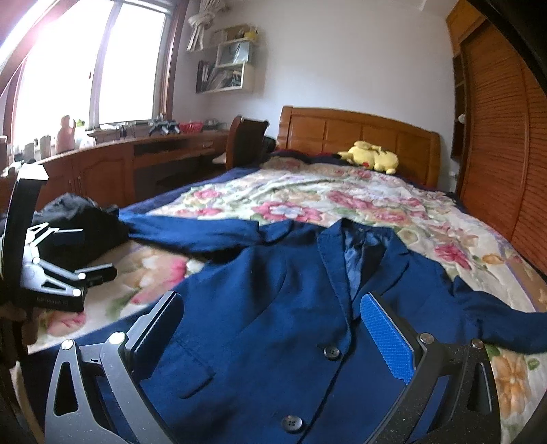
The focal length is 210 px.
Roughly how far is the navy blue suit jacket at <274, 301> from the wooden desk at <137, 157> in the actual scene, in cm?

119.5 centimetres

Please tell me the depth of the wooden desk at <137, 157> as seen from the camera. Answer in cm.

100.0 centimetres

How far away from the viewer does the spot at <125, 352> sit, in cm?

5.7 centimetres

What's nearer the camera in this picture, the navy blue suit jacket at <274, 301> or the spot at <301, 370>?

the spot at <301, 370>

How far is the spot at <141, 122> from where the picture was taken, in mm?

1240 millimetres

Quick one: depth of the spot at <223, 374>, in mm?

175 millimetres

